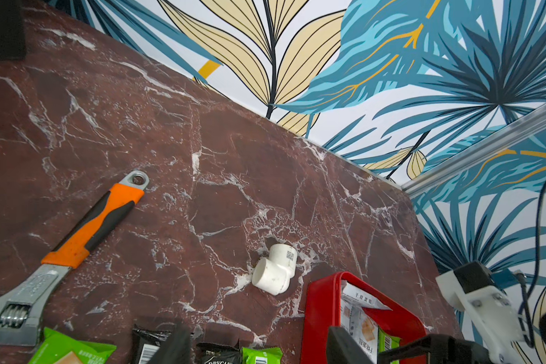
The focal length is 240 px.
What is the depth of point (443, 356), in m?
0.214
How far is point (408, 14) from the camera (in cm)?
38.1
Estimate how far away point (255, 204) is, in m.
0.367
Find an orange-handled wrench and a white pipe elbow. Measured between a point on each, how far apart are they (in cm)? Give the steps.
Orange-handled wrench: pixel (27, 285), depth ≈ 18.6 cm
White pipe elbow: pixel (274, 269), depth ≈ 28.9 cm
Difference across the image ≈ 19.9 cm
Depth difference = 28.9 - 18.6 = 10.3 cm
Total distance = √(difference across the image² + depth difference²) = √(19.9² + 10.3²) = 22.4 cm
